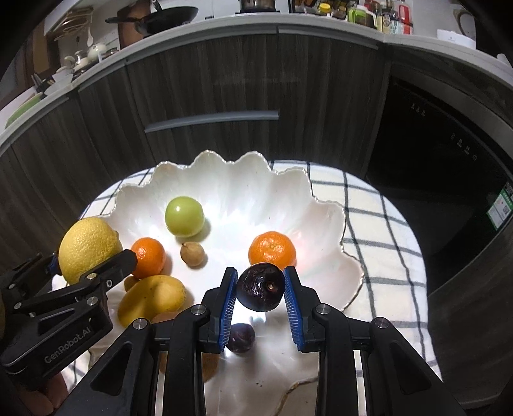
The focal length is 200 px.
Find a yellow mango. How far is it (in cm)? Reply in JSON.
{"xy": [152, 298], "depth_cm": 14.8}
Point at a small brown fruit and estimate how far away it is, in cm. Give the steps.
Position in the image: (192, 254)
Edges: (192, 241), (192, 267)
Apparent size = 267 - 241 = 26 px
Actual size ~ 2.7 cm
Depth = focal length * actual size / apparent size = 200 * 2.7 / 26 = 20.8 cm
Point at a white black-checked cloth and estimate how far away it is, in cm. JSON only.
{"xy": [378, 224], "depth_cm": 23.9}
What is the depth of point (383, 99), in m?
0.523
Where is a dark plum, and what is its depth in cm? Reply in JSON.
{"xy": [260, 287], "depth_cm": 10.4}
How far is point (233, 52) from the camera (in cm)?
48.2
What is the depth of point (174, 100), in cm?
62.1
